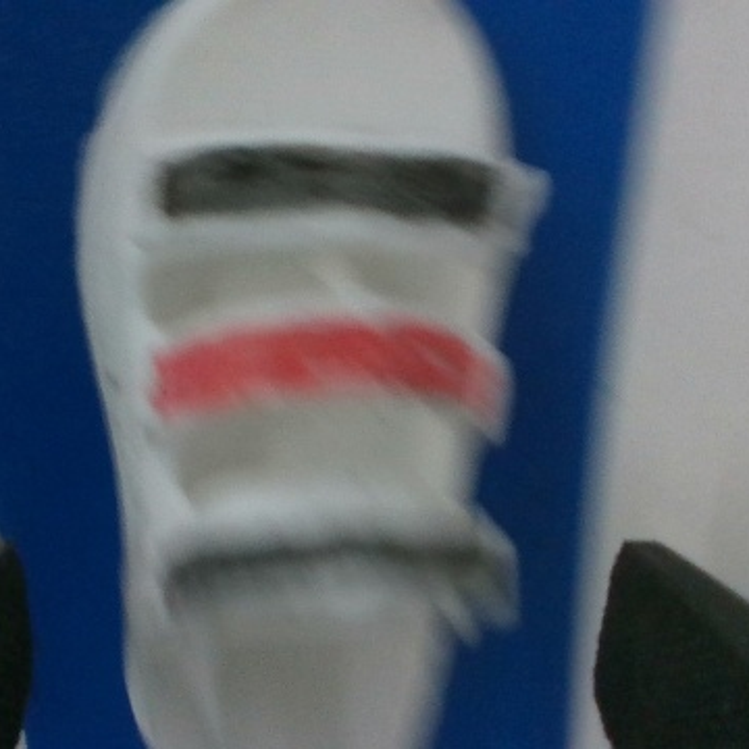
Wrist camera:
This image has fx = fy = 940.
**Question:** Is the shoe @ <315, 273> within a radius of 4.5 inches around the gripper fingertips?
**Answer:** Yes

